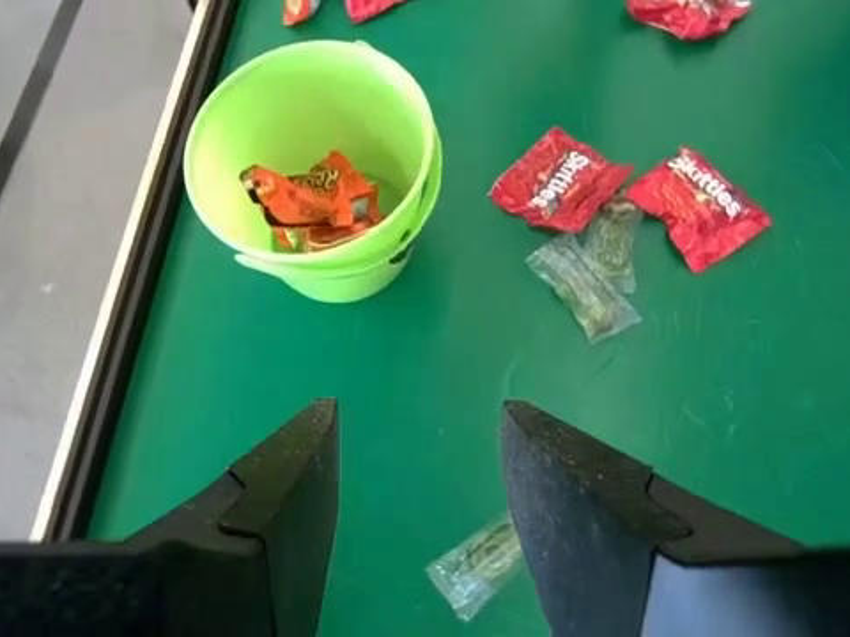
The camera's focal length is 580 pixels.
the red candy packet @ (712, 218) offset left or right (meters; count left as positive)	-0.22
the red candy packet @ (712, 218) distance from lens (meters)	0.39
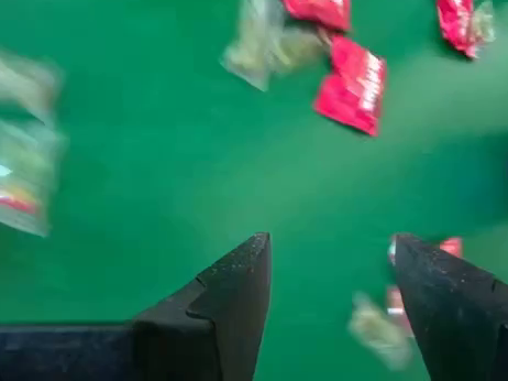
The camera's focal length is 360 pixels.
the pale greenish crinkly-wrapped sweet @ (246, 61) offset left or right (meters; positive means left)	0.06
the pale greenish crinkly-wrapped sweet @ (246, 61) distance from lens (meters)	0.29
